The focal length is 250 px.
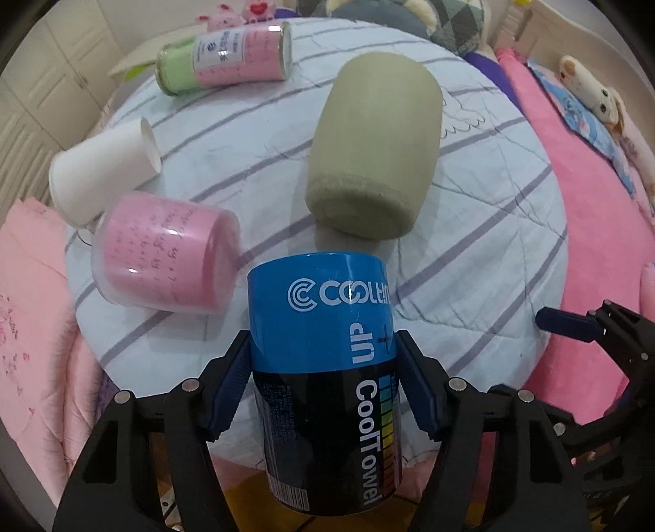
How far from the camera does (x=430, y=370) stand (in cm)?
8.2

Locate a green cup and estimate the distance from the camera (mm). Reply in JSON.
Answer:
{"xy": [375, 152], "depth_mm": 103}

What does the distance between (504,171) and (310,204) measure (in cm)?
18.4

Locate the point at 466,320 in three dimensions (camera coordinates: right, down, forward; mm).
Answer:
(90, 32, 138)

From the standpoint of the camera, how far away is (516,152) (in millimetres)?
178

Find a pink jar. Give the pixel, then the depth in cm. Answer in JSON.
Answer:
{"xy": [164, 254], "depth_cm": 9.6}

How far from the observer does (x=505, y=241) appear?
0.498 ft

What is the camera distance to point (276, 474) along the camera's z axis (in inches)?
3.13

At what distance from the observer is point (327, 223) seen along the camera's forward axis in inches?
5.74

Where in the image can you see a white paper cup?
(102, 172)

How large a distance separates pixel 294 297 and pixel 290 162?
121mm

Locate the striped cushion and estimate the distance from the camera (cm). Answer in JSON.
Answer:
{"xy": [471, 246], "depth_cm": 15.1}

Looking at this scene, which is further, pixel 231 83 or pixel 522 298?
pixel 231 83

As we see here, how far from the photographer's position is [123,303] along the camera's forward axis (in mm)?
106

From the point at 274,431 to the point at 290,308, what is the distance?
5.1 centimetres

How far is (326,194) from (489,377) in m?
0.152

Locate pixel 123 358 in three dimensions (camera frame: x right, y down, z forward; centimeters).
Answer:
(-14.1, 6.4, 13.0)

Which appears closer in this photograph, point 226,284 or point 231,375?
point 231,375

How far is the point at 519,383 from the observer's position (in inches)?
5.06

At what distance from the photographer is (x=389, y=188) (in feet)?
0.338
